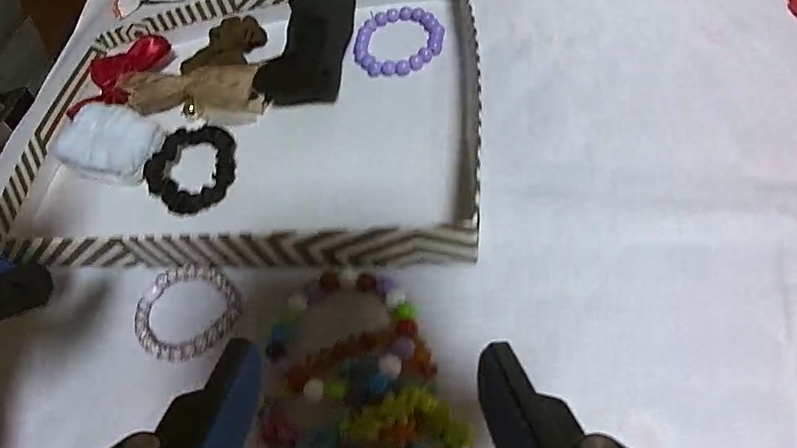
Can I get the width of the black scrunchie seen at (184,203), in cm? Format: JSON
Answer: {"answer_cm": 6}
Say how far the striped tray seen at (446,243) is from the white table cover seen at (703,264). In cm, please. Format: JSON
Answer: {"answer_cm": 13}
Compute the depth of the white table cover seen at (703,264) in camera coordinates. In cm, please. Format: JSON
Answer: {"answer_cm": 19}
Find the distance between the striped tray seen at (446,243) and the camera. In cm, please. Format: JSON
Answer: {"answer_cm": 20}
